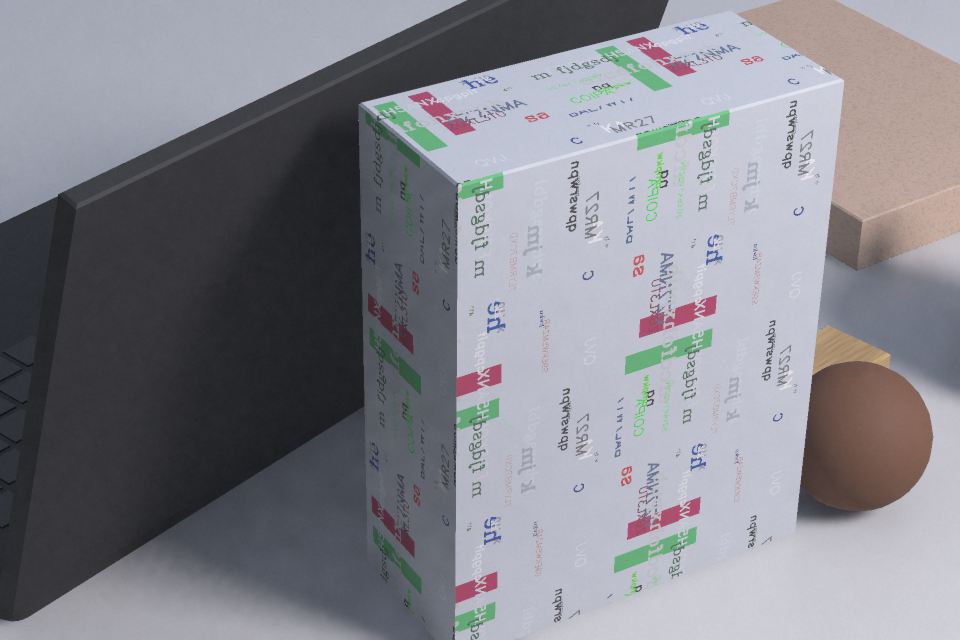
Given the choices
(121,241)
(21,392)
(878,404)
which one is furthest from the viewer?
(21,392)

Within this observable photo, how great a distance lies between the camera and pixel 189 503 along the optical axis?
0.832 m

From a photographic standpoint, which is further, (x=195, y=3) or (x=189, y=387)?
(x=195, y=3)

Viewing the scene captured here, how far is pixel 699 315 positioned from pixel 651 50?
91 mm

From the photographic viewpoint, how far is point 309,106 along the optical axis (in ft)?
2.346

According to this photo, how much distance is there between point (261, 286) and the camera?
2.518ft

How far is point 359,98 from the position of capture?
73.8 centimetres

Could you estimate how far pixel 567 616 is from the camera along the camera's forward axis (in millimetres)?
789

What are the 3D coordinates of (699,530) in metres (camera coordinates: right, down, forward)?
(0.080, 0.076, 0.805)

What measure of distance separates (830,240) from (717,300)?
0.267 metres

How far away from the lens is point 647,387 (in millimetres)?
755

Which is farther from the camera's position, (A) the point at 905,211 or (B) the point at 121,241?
(A) the point at 905,211

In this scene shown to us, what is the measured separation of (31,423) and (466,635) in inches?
6.58

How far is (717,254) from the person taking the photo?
74.2 centimetres

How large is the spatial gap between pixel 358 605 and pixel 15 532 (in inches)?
4.97

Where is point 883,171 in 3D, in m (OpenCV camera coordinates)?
(0.186, -0.068, 1.022)

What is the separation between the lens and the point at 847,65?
1116 mm
